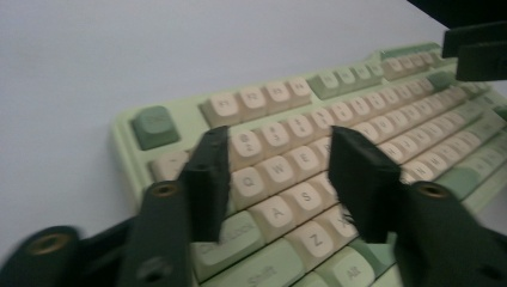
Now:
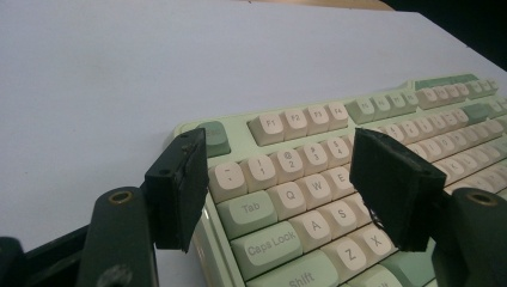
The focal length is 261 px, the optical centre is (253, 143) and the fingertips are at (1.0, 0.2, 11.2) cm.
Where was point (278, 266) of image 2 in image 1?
[236, 262]
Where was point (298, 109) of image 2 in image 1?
[254, 87]
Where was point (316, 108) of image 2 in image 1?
[274, 85]
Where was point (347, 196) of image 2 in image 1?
[311, 177]
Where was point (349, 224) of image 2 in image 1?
[315, 207]
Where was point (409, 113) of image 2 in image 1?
[375, 84]
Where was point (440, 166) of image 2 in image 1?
[407, 138]
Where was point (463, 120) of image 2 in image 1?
[428, 88]
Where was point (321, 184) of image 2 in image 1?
[282, 167]
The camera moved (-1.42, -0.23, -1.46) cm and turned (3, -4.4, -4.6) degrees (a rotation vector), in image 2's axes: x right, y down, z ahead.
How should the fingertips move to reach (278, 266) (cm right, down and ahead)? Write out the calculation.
Same point in image 1: (236, 262)
Lens distortion: small
Corrected for the turn = (236, 262) rotated by (-3, 4.4, 4.6) degrees = (246, 277)
Shift in x = 246 - 278 = -32 px
Pixels from centre = 246 - 253 = -7 px
Depth = (focal length * move right - pixels from centre * move ahead) / shift = (261 * (-1.42) - (-7) * (-1.46)) / (-32) = (-370.62 - 10.22) / (-32) = -380.84 / (-32) = 11.9 cm
Right of the camera = (x - centre x) * depth / focal length = (278 - 253) * 11.9 / 261 = 1.1 cm
Down from the camera = (y - centre y) * depth / focal length = (266 - 143) * 11.9 / 261 = 5.6 cm
From the fingertips = (right, down, depth) - fingertips = (1.1, 5.6, 11.9) - (1.0, 0.2, 11.2) = (0.1, 5.4, 0.7) cm
Between the fingers? no
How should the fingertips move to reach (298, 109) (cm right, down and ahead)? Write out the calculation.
Same point in image 1: (254, 87)
Lens distortion: small
Corrected for the turn = (254, 87) rotated by (-3, 4.4, 4.6) degrees = (278, 102)
Shift in x = 278 - 298 = -20 px
Pixels from centre = 278 - 253 = 25 px
Depth = (focal length * move right - pixels from centre * move ahead) / shift = (261 * (-1.42) - 25 * (-1.46)) / (-20) = (-370.62 - (-36.5)) / (-20) = -334.12 / (-20) = 16.7 cm
Right of the camera = (x - centre x) * depth / focal length = (298 - 253) * 16.7 / 261 = 2.9 cm
Down from the camera = (y - centre y) * depth / focal length = (109 - 143) * 16.7 / 261 = -2.2 cm
From the fingertips = (right, down, depth) - fingertips = (2.9, -2.2, 16.7) - (1.0, 0.2, 11.2) = (1.9, -2.4, 5.5) cm
Between the fingers? no
